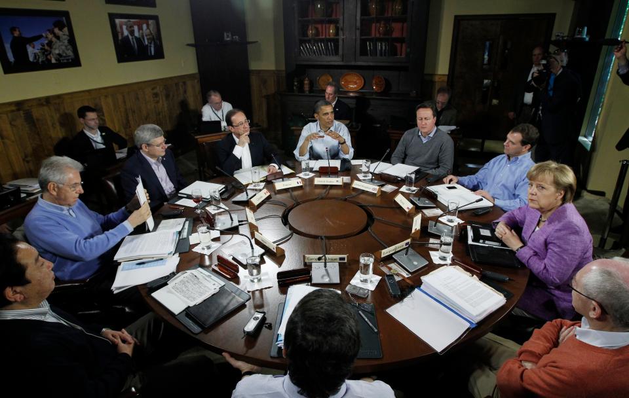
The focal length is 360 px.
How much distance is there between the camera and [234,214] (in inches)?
91.0

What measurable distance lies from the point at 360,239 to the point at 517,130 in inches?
59.6

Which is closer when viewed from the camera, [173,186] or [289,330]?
[289,330]

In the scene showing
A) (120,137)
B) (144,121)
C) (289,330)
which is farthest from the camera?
(144,121)

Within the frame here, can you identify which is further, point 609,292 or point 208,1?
point 208,1

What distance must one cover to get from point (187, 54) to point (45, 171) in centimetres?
440

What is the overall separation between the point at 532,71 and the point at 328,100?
108 inches

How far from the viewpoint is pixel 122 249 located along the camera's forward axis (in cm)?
195

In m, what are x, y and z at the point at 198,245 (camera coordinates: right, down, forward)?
(-0.64, 0.26, 2.01)

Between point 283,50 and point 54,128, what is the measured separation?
12.5 ft

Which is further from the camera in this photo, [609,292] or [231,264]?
[231,264]

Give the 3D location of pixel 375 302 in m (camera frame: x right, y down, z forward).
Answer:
(0.26, 0.45, 1.56)

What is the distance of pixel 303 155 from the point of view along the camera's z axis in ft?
11.2

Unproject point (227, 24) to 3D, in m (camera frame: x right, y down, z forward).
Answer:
(-1.40, -2.79, 5.81)

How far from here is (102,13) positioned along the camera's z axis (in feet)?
14.3

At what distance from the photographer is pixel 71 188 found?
80.4 inches

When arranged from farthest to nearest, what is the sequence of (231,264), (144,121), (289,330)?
(144,121), (231,264), (289,330)

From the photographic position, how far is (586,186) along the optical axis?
172 inches

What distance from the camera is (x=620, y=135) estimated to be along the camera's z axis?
391 cm

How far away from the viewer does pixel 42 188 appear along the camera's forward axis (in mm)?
2014

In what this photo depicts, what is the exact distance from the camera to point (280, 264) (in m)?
1.81

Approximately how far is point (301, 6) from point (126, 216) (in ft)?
14.9

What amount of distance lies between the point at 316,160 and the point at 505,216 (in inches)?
68.3
